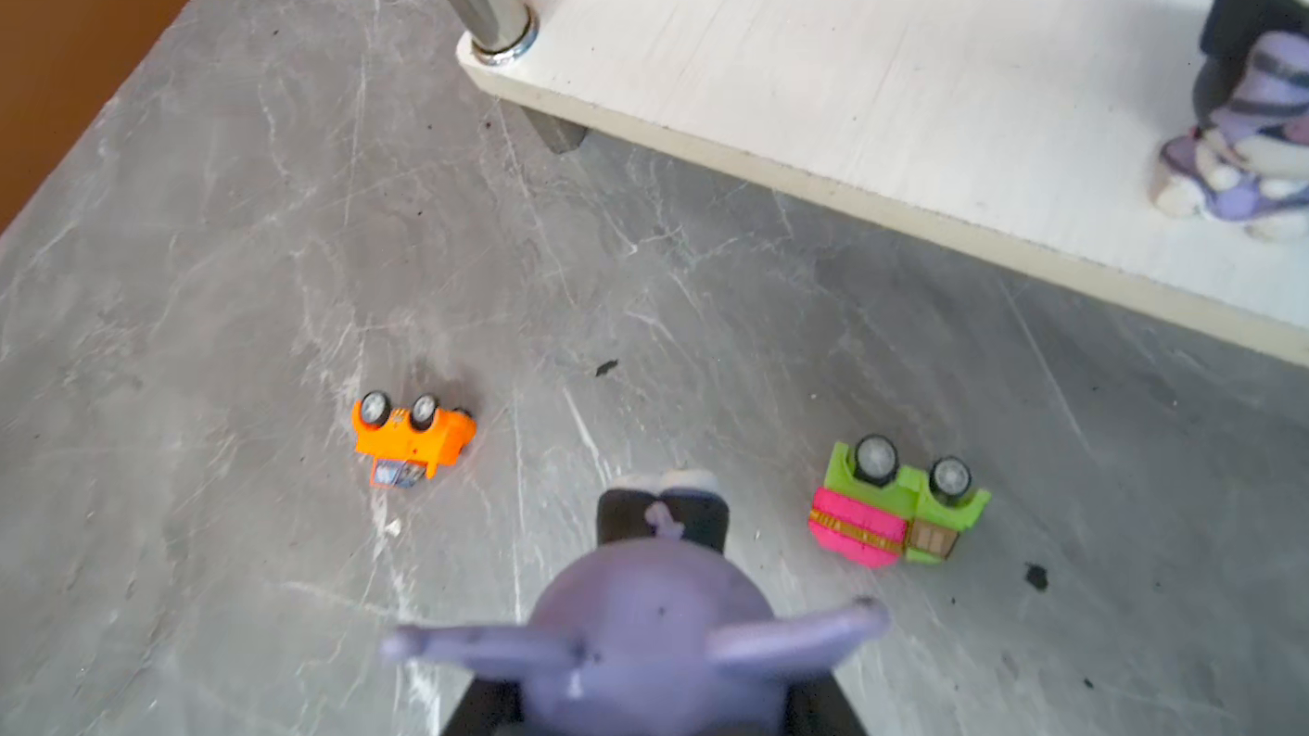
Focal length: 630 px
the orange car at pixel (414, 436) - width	32 mm
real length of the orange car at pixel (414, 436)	46 mm
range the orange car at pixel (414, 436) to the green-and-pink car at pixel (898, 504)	181 mm
